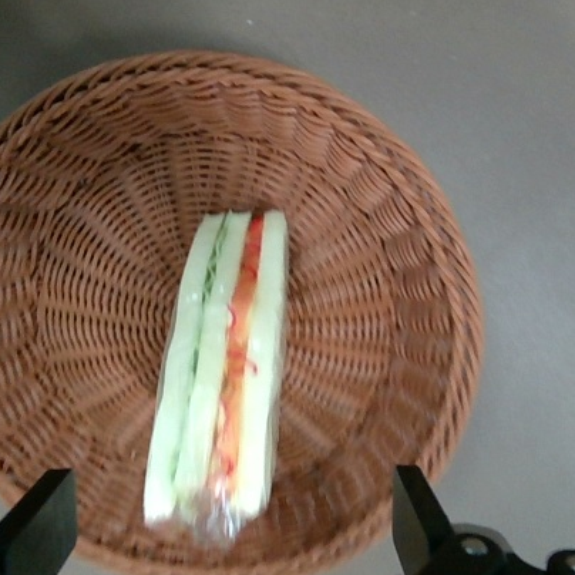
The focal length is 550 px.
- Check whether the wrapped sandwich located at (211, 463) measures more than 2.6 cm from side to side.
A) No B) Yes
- B) Yes
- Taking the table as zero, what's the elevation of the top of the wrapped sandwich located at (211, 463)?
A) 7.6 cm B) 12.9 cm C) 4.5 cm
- B) 12.9 cm
